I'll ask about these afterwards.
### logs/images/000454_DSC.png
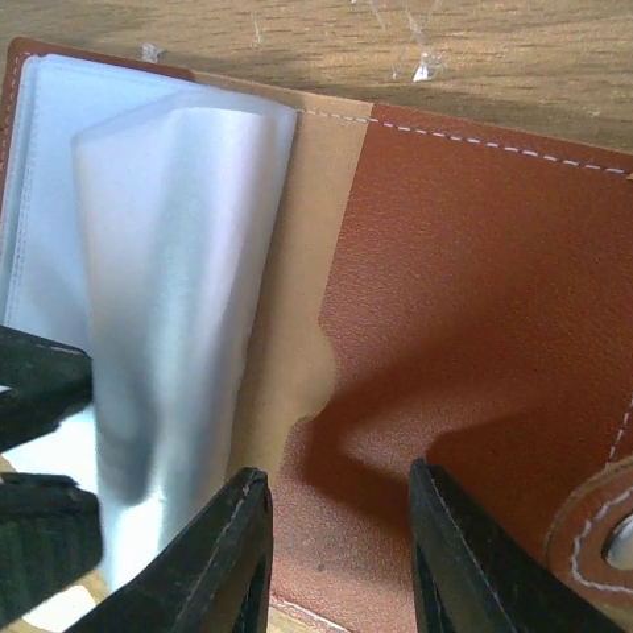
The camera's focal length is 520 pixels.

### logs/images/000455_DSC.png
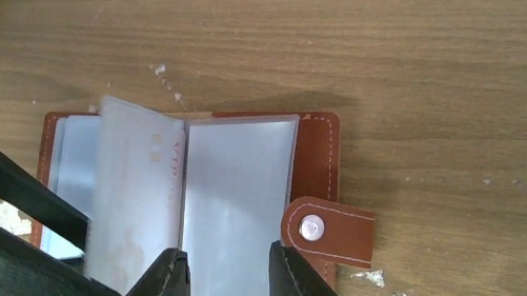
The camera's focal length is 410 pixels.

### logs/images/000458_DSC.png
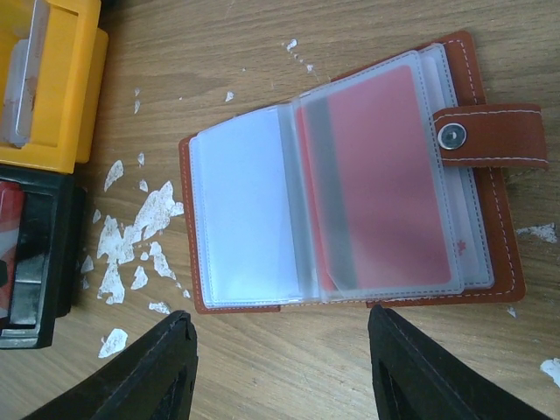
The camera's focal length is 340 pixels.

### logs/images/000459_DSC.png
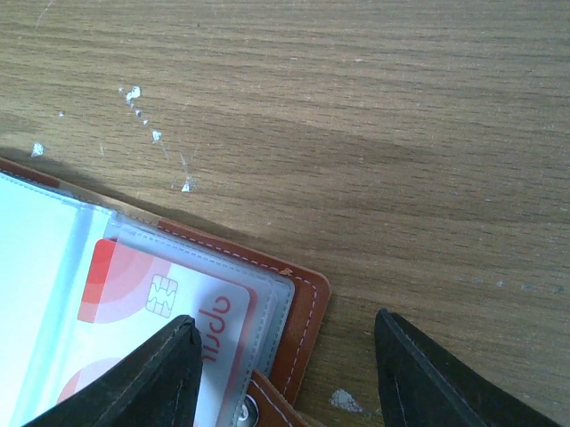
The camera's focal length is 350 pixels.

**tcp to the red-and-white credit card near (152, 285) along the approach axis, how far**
Projected onto the approach axis, the distance from the fingertips to the red-and-white credit card near (152, 285) comes to 12mm.

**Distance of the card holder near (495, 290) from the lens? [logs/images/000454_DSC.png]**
In camera coordinates, the card holder near (495, 290) has a depth of 87mm.

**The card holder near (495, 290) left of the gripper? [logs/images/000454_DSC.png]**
Nope.

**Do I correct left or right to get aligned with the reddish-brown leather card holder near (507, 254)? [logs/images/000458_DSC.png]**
To bring the tool in line with the reddish-brown leather card holder near (507, 254), nudge it right.

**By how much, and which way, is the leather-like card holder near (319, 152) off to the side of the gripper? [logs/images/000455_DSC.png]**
Taken left-right from the claw, the leather-like card holder near (319, 152) is located 38mm to the right.

